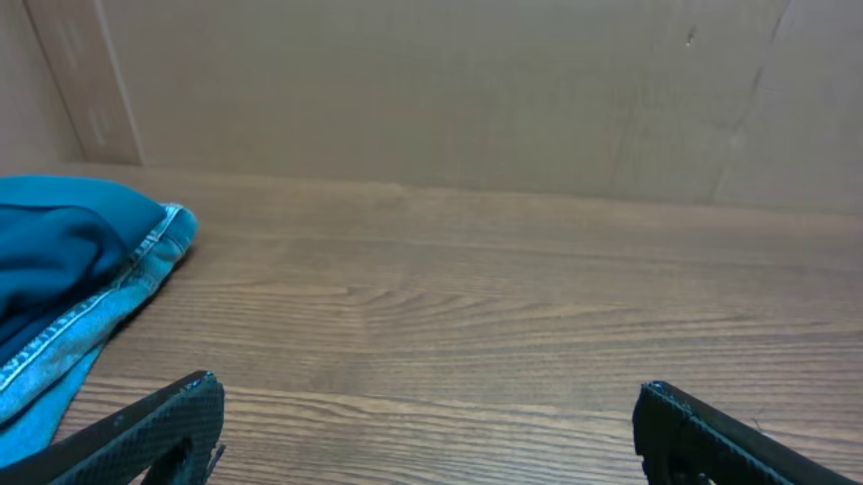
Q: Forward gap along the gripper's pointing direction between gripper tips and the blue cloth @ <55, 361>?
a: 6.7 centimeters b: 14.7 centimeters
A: b: 14.7 centimeters
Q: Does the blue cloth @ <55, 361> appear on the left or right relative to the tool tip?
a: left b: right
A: a: left
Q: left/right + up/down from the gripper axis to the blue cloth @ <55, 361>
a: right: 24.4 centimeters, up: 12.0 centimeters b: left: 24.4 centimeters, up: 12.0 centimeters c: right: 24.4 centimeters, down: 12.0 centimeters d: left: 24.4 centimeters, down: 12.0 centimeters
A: d: left: 24.4 centimeters, down: 12.0 centimeters
